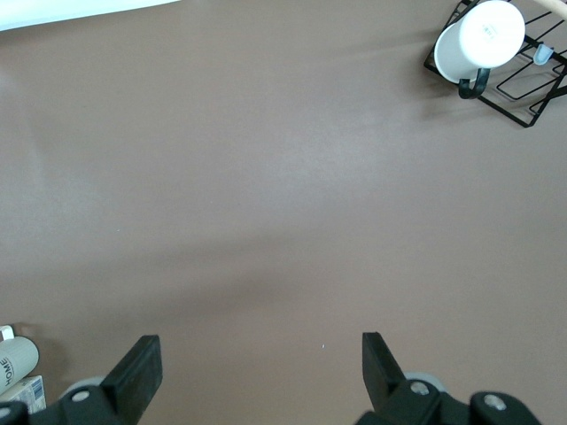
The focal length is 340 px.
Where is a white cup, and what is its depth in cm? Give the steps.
Position in the image: (487, 37)
Endpoints: (461, 18), (497, 65)
Apparent span = sqrt((497 - 461)^2 + (65 - 18)^2) = 59 px
Actual span: about 8.0 cm
Depth = focal length * actual span / apparent span = 340 * 8.0 / 59 = 46.1 cm
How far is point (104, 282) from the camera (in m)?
0.635
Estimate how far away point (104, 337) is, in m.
0.642
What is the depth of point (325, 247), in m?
0.626
